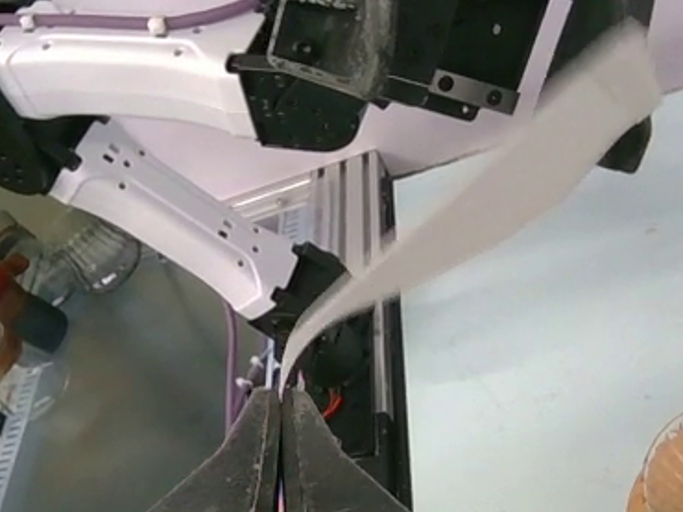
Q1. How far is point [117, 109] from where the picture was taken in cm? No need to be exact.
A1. I'd say 46 centimetres.

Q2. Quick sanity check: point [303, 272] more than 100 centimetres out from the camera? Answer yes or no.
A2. no

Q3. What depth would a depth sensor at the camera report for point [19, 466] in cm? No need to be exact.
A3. It's roughly 81 centimetres from the lens.

